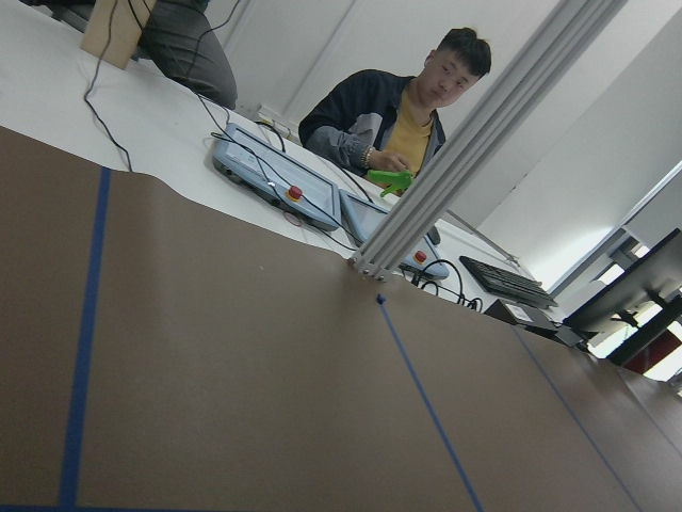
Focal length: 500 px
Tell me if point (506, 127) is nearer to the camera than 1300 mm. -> yes
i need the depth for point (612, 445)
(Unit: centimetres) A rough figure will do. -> It's 88 cm away.
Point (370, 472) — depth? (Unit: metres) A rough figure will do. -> Point (370, 472) sits about 0.47 m away.
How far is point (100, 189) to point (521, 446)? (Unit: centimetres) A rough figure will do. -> The distance is about 63 cm.
